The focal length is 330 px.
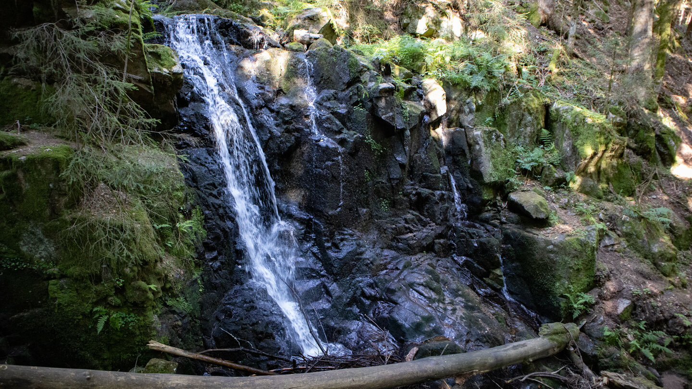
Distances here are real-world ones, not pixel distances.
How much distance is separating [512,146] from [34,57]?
10.3 m

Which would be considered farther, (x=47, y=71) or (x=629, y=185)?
(x=629, y=185)

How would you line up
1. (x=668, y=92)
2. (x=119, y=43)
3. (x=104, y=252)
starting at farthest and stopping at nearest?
(x=668, y=92)
(x=119, y=43)
(x=104, y=252)

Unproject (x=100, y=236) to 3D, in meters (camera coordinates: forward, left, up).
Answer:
(3.69, 2.71, -0.46)

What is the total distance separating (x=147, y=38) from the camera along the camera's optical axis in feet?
20.7

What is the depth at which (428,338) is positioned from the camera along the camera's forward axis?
5.62m

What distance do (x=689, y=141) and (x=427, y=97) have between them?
9.15m

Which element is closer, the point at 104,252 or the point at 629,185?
the point at 104,252

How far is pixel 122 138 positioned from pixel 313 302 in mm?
4241

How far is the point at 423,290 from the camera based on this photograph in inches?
268

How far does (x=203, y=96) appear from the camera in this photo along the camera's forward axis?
7.14 meters

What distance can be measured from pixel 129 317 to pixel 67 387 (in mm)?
1220

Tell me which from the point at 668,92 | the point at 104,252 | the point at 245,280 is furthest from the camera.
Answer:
the point at 668,92

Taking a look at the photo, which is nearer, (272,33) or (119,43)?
(119,43)

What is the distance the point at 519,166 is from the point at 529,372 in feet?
19.3

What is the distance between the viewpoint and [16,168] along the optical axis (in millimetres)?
3510

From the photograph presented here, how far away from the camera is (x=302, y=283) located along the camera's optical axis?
677 centimetres

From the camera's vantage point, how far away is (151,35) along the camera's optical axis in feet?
19.8

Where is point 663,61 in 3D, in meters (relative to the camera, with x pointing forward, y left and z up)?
(11.82, -11.21, 4.71)

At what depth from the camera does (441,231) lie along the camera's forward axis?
8.47m

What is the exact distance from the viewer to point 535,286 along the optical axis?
24.4ft

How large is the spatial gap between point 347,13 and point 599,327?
36.7 ft

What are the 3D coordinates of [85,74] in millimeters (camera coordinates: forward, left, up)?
(4168, 3245, 1498)
